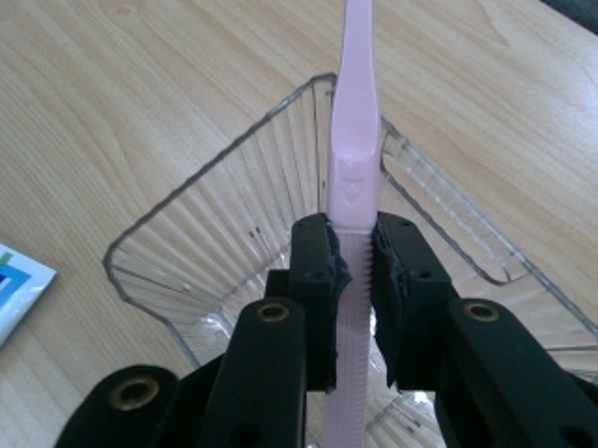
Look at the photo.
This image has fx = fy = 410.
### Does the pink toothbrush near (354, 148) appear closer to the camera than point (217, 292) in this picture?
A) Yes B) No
A

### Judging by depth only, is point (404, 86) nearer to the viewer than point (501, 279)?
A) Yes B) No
B

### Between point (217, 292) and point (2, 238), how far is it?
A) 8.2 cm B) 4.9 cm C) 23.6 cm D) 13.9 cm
D

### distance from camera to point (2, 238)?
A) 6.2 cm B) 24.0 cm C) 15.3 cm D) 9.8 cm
B

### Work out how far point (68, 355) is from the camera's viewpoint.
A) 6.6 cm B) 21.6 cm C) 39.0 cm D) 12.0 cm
B

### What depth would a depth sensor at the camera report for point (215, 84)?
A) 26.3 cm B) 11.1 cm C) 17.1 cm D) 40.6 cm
A

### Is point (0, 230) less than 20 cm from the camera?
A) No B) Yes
A

